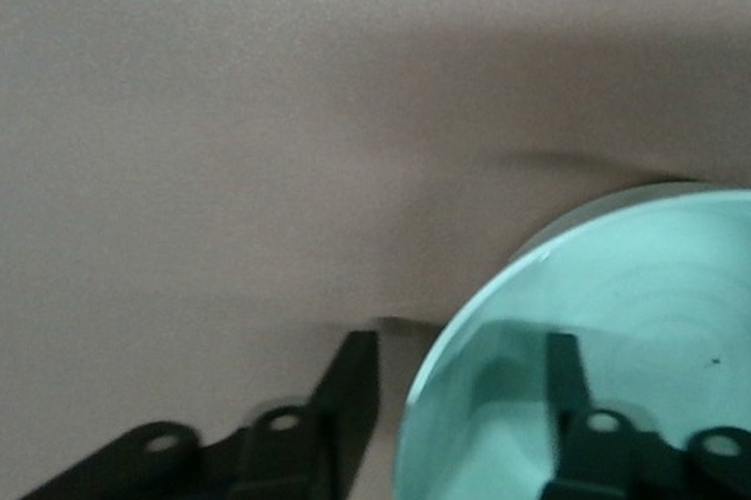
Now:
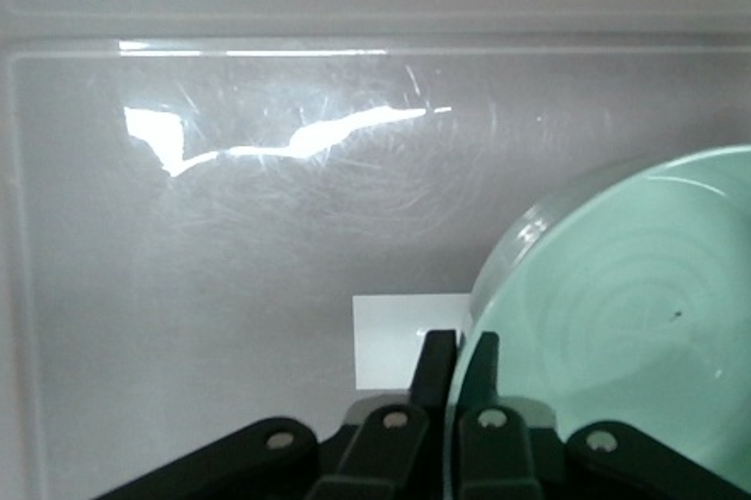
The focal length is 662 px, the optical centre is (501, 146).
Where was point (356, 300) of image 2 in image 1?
out of view
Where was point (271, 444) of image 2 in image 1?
on the gripper
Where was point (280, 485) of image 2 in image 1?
on the gripper
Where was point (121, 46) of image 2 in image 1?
out of view
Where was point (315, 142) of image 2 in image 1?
out of view
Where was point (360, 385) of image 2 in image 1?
out of view
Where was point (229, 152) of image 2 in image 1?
out of view
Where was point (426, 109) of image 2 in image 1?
out of view
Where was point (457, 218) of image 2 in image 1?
out of view
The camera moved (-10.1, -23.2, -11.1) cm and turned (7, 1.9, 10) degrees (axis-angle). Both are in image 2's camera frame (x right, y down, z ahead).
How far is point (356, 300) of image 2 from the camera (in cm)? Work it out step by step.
Match in image 1: out of view, so can't triangulate
Depth ≈ 23.7 cm
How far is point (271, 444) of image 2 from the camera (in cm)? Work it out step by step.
Match in image 1: it moves with the camera, so can't triangulate
Depth ≈ 10.8 cm
